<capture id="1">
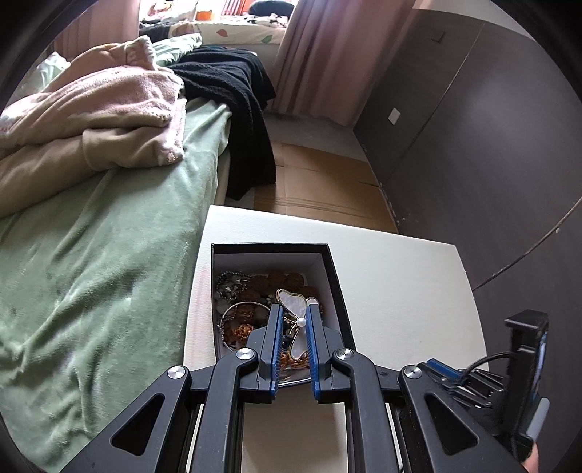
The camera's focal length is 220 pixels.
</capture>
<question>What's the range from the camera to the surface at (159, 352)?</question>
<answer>About 0.164 metres.</answer>
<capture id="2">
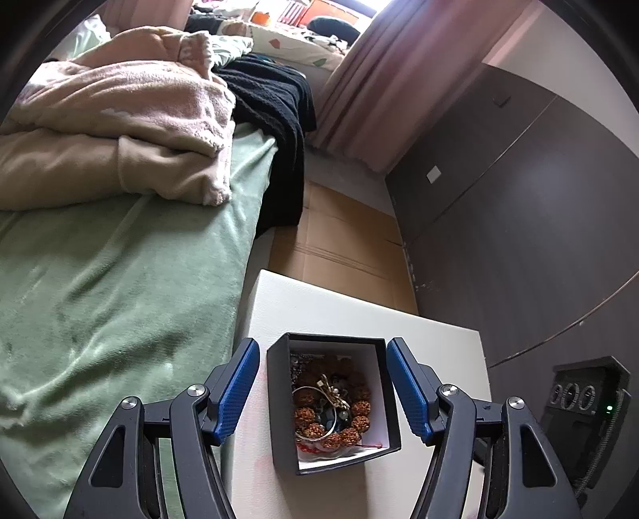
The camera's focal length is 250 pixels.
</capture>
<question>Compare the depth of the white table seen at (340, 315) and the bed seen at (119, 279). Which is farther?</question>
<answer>The white table.</answer>
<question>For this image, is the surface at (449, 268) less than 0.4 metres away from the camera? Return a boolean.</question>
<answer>False</answer>
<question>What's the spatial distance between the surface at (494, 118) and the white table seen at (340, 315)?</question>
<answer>About 1.238 metres.</answer>
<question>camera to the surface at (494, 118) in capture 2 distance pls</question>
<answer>About 0.772 metres.</answer>
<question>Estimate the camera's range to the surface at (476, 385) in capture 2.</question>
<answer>About 0.342 metres.</answer>
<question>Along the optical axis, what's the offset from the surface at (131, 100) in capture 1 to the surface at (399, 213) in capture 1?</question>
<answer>About 0.775 metres.</answer>
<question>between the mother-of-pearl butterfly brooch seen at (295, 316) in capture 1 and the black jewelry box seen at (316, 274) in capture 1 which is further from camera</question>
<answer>The black jewelry box.</answer>
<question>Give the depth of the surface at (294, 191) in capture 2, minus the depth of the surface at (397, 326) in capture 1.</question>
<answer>0.521 metres.</answer>
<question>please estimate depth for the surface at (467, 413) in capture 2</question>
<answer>About 0.061 metres.</answer>
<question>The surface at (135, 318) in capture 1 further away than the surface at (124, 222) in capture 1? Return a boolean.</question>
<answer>False</answer>
